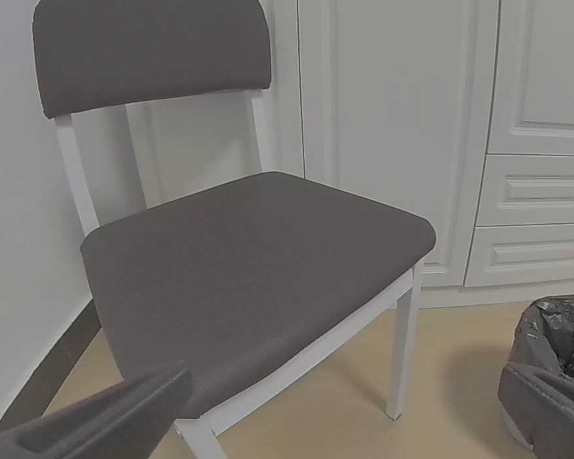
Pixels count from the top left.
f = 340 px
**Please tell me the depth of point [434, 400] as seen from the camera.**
The depth is 63.7cm.

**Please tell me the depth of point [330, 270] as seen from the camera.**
The depth is 35.7cm.

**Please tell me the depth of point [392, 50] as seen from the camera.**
The depth is 58.1cm.

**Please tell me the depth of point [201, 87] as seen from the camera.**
The depth is 52.9cm.

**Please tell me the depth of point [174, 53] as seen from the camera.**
The depth is 48.3cm.

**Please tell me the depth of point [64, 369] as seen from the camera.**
The depth is 76.3cm.

